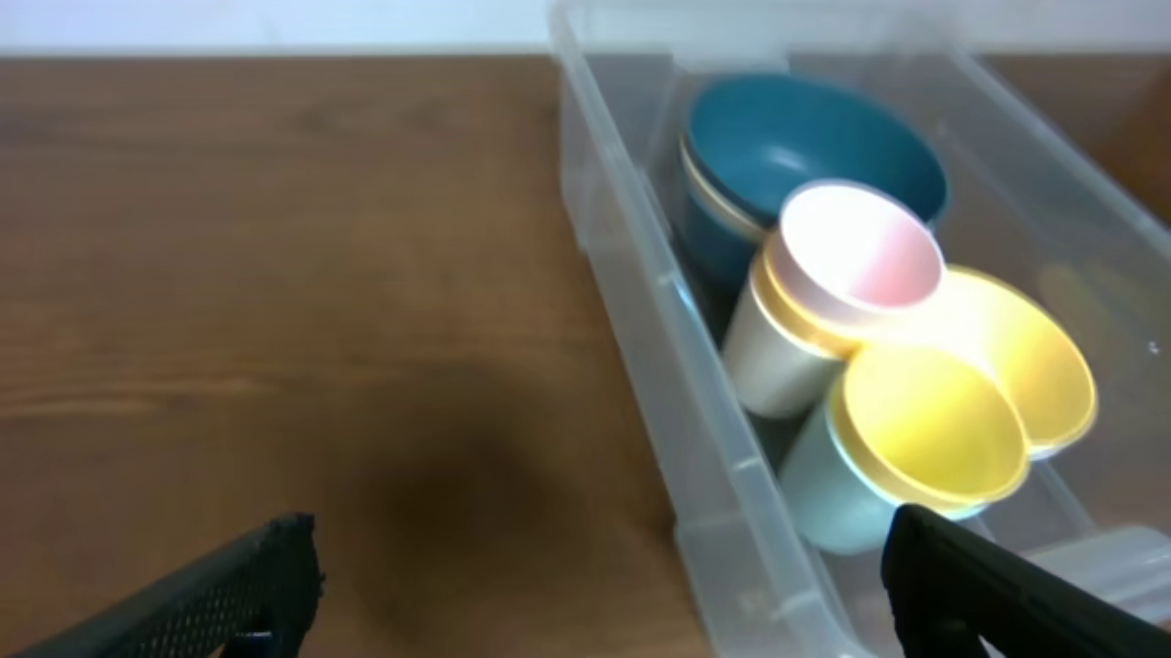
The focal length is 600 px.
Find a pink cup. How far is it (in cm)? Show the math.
Position in the image: (855, 254)
Edge pixels: (792, 195), (907, 310)
Apparent size = √((907 − 792)² + (310 − 195)²) = 163 px
Real size ≈ 7.1 cm
Depth = focal length × real size / apparent size = 600 × 7.1 / 163 = 26.1 cm
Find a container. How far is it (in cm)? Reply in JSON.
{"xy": [1043, 225], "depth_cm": 34.6}
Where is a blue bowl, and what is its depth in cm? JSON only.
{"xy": [782, 130], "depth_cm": 42.8}
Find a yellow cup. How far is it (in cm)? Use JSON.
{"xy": [981, 322], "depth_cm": 36.9}
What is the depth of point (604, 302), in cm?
39.0
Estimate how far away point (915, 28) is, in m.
0.394
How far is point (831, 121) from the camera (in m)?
0.415
